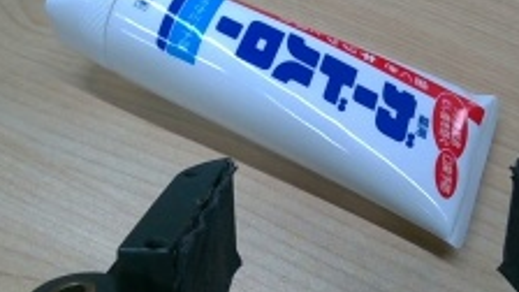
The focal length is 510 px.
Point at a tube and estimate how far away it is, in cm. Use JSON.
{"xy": [267, 77], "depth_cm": 15.5}
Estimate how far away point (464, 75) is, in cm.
19.7
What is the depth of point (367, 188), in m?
0.154
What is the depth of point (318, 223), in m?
0.160
